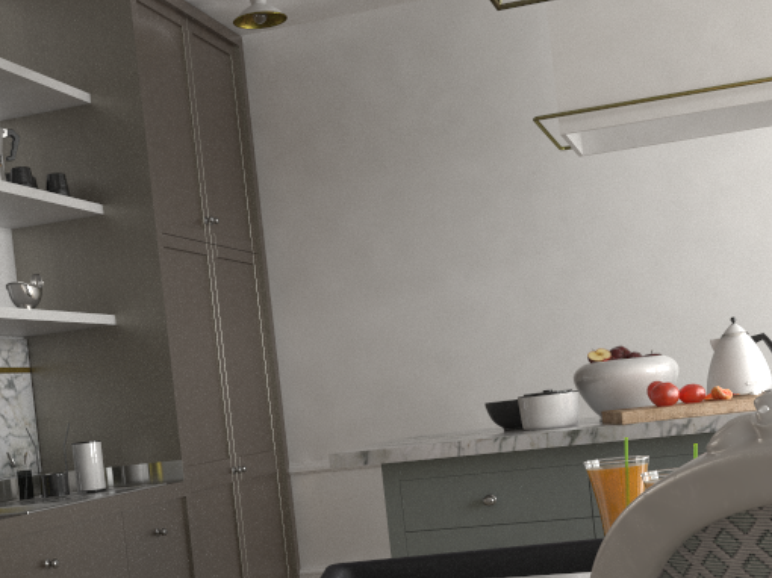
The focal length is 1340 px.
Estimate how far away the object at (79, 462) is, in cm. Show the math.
Opposite edges: (16, 476), (103, 465)
Actual size: about 28.2 cm
Size in the image = sqrt((103 - 16)^2 + (476 - 465)^2) = 88 px
Distance from the camera = focal length * actual size / size in the image = 1340 * 28.2 / 88 = 429.4 cm
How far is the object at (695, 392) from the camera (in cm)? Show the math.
Opposite edges: (647, 393), (732, 394)
Actual size: about 20.4 cm
Size in the image = sqrt((732 - 647)^2 + (394 - 393)^2) = 85 px
Distance from the camera = focal length * actual size / size in the image = 1340 * 20.4 / 85 = 321.6 cm
